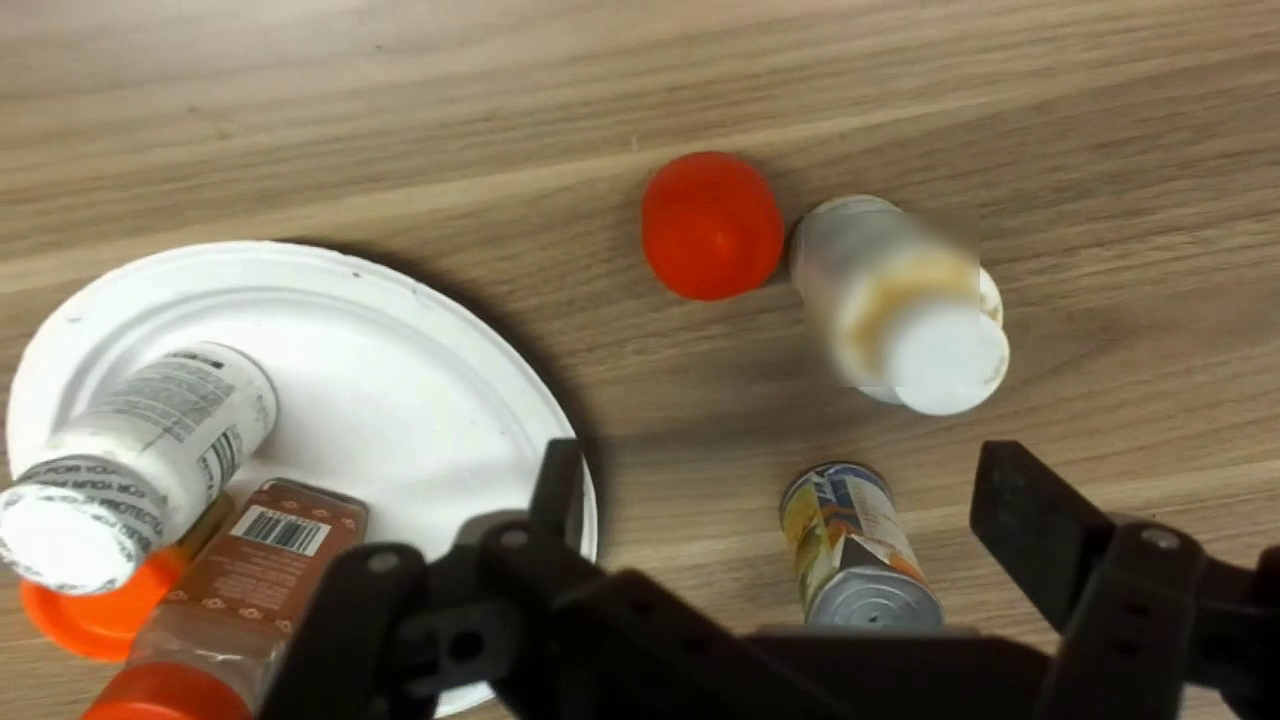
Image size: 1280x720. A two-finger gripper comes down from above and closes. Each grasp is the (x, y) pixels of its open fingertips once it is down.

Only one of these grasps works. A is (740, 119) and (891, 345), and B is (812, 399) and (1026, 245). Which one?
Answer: B

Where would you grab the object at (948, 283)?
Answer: [[849, 437], [950, 174]]

